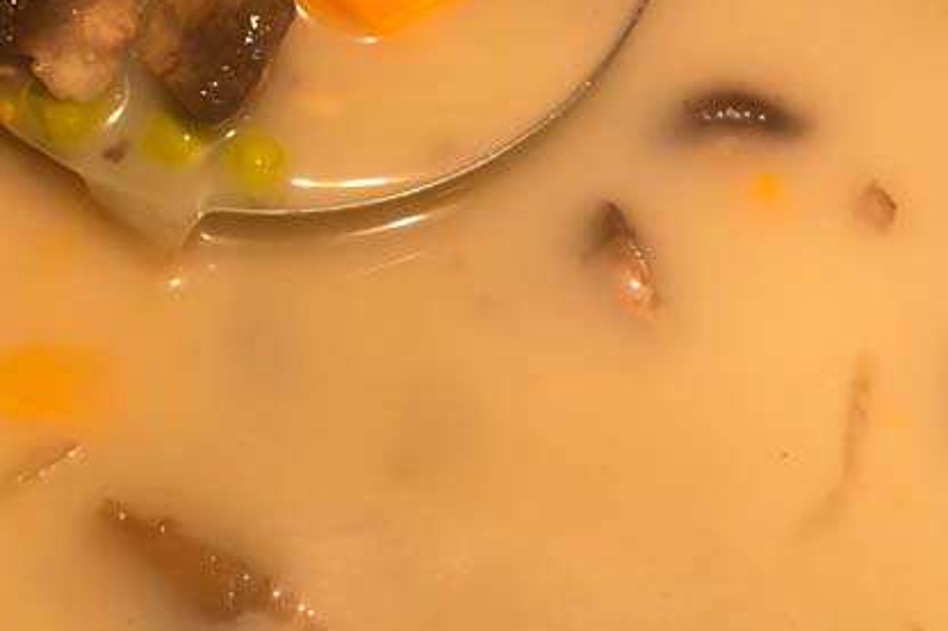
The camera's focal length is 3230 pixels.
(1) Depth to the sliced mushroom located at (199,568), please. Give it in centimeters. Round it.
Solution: 37
